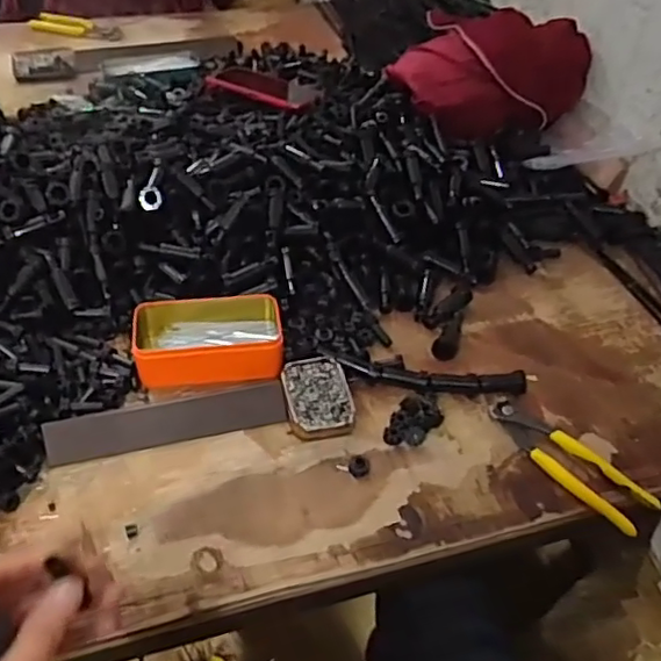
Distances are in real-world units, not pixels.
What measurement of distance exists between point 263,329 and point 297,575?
267 millimetres

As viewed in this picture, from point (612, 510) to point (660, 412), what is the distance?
0.14 m

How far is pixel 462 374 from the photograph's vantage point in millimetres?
677

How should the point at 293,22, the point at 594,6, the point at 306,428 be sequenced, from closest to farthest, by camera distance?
the point at 306,428, the point at 594,6, the point at 293,22

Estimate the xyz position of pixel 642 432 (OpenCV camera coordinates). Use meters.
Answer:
(0.297, 0.098, 0.641)

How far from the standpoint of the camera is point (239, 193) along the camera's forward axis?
0.77 m

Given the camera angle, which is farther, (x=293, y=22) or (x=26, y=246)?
(x=293, y=22)

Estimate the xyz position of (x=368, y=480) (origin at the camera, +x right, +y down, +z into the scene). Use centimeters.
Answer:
(3.4, 13.5, 59.7)

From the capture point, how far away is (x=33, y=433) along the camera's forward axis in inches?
22.82

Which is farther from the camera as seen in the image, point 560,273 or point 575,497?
point 560,273

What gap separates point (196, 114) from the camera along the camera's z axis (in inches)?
36.14

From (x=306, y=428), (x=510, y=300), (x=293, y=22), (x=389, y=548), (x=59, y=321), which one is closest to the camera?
(x=389, y=548)

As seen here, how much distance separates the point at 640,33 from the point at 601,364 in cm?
39.6

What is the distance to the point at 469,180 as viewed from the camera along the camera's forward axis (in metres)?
0.84

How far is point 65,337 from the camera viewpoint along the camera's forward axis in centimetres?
68.1

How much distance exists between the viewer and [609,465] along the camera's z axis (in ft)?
1.97

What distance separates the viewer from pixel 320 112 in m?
0.88

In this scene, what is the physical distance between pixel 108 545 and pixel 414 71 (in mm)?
668

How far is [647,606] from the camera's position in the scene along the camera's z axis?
60.2cm

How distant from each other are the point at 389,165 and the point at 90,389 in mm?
425

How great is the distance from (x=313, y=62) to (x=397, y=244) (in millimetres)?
410

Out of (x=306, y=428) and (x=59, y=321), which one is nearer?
(x=306, y=428)

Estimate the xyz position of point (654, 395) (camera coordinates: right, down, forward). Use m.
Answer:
(0.326, 0.067, 0.682)
